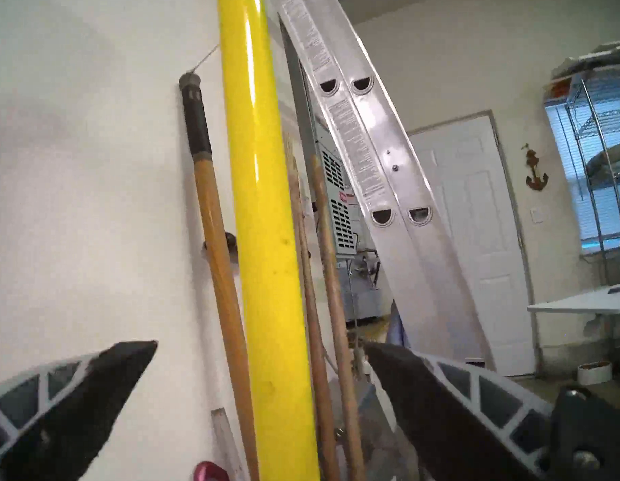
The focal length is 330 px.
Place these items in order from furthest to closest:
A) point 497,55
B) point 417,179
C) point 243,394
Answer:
point 497,55 > point 417,179 > point 243,394

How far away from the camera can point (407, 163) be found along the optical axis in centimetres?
66.3

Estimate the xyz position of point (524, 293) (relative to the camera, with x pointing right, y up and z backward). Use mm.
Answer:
(1731, -408, -2621)

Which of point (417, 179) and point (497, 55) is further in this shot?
point (497, 55)

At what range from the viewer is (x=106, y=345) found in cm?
36.4

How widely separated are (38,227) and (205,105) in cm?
46.7

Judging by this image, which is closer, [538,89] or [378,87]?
[378,87]

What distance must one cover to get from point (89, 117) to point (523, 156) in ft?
10.168

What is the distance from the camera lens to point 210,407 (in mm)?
510

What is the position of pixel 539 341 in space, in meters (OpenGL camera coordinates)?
(1.890, -0.796, -2.591)

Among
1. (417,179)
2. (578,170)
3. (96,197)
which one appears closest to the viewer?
(96,197)

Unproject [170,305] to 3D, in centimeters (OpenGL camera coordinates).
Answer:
(-21.2, -10.0, -48.2)

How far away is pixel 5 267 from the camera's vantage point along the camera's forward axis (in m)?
0.263

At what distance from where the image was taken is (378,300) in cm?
261.9

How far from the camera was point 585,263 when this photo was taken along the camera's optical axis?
8.078ft

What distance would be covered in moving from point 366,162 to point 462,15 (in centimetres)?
315.1

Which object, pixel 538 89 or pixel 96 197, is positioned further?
pixel 538 89

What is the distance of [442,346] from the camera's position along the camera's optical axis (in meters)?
0.610

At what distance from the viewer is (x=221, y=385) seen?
55.0 centimetres

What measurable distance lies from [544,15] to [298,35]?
3175mm

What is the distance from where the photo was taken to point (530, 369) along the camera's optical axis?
255.8cm

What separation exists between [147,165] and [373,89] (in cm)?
47.9

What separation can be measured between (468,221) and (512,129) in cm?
84.6
